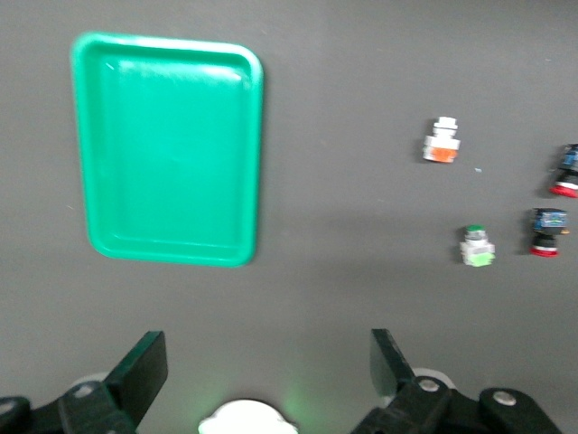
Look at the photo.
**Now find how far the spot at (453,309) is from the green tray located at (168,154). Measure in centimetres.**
I get 55.2 cm.

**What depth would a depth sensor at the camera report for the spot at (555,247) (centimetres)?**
That's 55.1 cm.

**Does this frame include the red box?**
Nope.

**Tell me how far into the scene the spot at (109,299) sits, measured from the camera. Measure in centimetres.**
It's 62.1 cm away.

